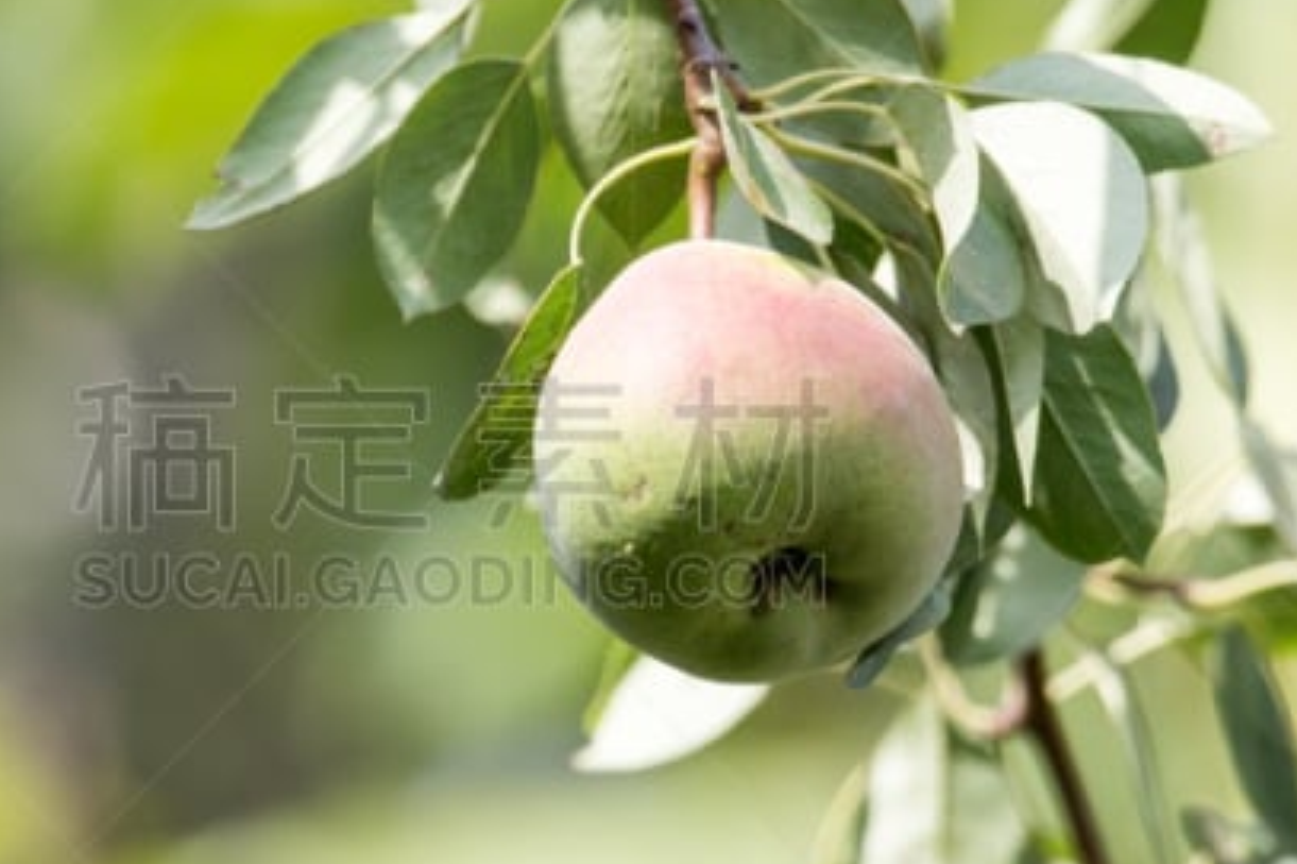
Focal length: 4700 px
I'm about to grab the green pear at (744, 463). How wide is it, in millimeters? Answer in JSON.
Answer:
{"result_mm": 57}
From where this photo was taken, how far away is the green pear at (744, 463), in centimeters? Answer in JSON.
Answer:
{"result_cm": 60.5}
